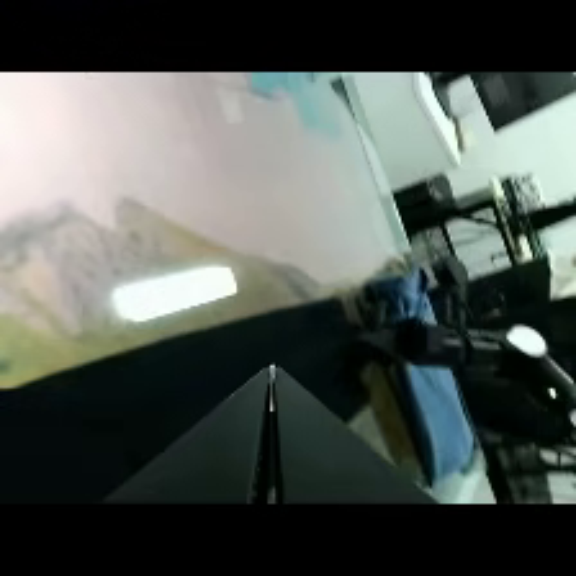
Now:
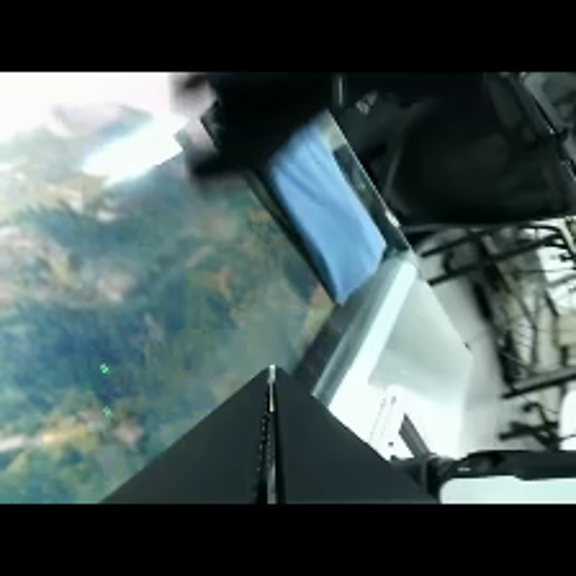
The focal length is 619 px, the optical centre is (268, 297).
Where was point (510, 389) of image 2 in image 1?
out of view
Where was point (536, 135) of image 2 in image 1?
out of view
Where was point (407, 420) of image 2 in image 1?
out of view
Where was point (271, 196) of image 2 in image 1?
[397, 372]
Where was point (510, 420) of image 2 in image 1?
out of view
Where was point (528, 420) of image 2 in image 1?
out of view
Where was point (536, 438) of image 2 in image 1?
out of view
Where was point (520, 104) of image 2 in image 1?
out of view
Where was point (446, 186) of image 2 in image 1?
[502, 394]
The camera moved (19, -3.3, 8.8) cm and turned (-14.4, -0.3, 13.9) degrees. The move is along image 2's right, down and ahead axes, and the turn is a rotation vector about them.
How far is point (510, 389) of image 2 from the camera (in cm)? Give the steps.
Match in image 1: out of view, so can't triangulate
Depth ~ 357.9 cm
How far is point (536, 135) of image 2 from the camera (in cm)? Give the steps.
Match in image 1: out of view, so can't triangulate
Depth ~ 148.3 cm
